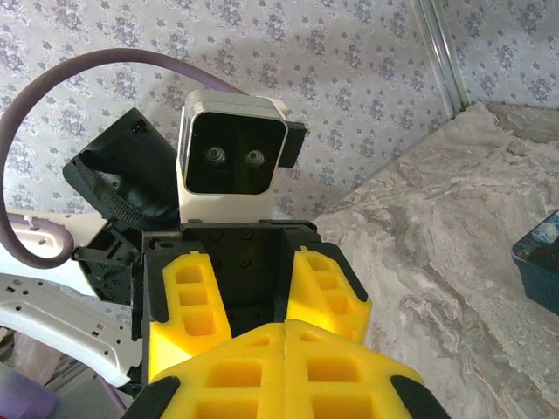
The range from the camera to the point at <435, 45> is 739 millimetres.
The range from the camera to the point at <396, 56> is 734 millimetres.
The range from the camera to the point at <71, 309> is 412 millimetres.
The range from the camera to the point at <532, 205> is 478 millimetres.
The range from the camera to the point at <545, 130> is 574 millimetres.
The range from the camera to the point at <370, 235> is 611 millimetres.
